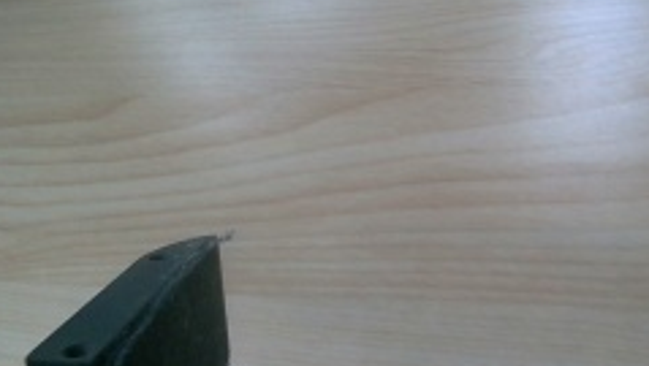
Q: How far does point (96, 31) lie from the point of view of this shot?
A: 28.4 cm.
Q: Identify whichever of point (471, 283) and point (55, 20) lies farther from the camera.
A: Point (55, 20) lies farther out.
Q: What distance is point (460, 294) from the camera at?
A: 14.2 cm from the camera.
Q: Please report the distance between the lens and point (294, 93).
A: Close to 21.7 cm.
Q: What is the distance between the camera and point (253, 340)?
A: It's 14.9 cm away.
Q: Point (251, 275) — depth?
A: It's roughly 16.3 cm from the lens.
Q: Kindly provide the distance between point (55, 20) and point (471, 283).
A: Around 24.6 cm, point to point.
